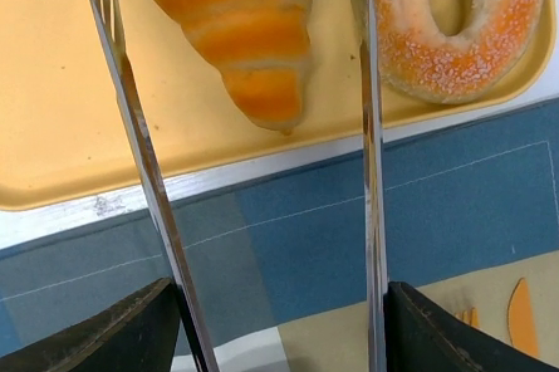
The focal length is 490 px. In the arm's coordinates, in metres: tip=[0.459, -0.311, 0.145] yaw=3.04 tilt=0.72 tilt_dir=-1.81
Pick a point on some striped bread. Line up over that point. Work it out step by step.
Striped bread: pixel (239, 37)
Going straight down, the gripper lands at: (265, 228)
Error right in the picture ≈ -0.013 m
Error up in the picture ≈ 0.086 m
Picture right, in the arm's axes = (cos(yaw), sin(yaw)) = (cos(3.04), sin(3.04)) = (-0.995, 0.101)
Picture up, in the arm's axes = (-sin(yaw), cos(yaw)) = (-0.101, -0.995)
Move = error right × picture right + error up × picture up = -0.013 × (-0.995, 0.101) + 0.086 × (-0.101, -0.995) = (0.004, -0.087) m
Target = tip + move = (0.459, -0.311) + (0.004, -0.087) = (0.463, -0.398) m
Distance to move = √(0.004² + (-0.087)²) = 0.087 m
Lined up to begin with (within 0.02 m)? 0.087 ≥ 0.02, so no
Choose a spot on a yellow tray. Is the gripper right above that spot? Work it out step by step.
Yellow tray: pixel (4, 87)
Going straight down, the gripper lands at: (265, 228)
Error right in the picture ≈ -0.126 m
Error up in the picture ≈ 0.071 m
Picture right, in the arm's axes = (cos(yaw), sin(yaw)) = (cos(3.04), sin(3.04)) = (-0.995, 0.101)
Picture up, in the arm's axes = (-sin(yaw), cos(yaw)) = (-0.101, -0.995)
Move = error right × picture right + error up × picture up = -0.126 × (-0.995, 0.101) + 0.071 × (-0.101, -0.995) = (0.118, -0.083) m
Target = tip + move = (0.459, -0.311) + (0.118, -0.083) = (0.577, -0.394) m
Distance to move = √(0.118² + (-0.083)²) = 0.144 m
Lined up (within 0.02 m)? 0.144 ≥ 0.02, so no
